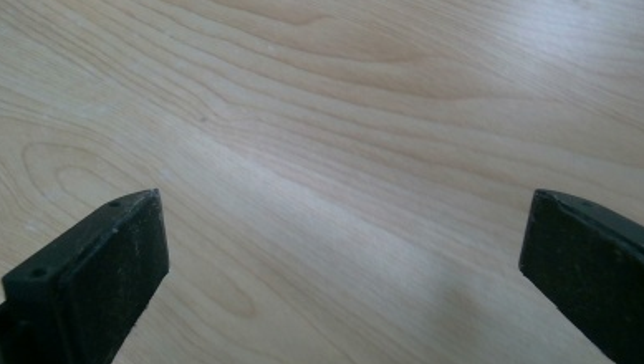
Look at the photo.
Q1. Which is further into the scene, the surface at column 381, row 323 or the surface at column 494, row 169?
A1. the surface at column 494, row 169

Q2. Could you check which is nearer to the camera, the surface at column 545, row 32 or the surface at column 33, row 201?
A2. the surface at column 33, row 201

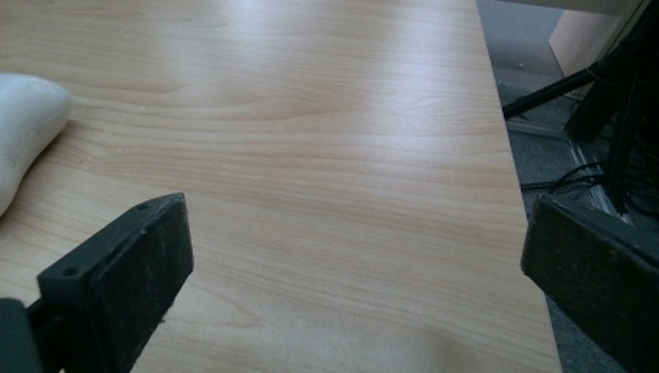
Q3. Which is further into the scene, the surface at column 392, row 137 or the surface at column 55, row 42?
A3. the surface at column 55, row 42

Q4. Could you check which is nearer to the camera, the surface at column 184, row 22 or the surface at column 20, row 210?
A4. the surface at column 20, row 210

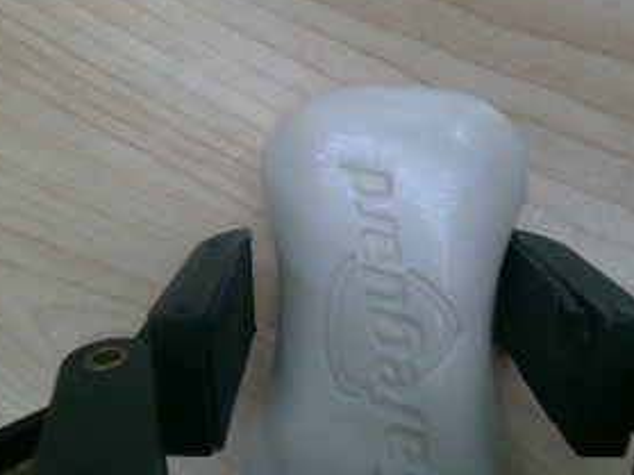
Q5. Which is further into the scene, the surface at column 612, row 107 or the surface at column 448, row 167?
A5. the surface at column 612, row 107

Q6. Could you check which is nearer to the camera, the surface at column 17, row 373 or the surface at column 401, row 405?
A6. the surface at column 401, row 405

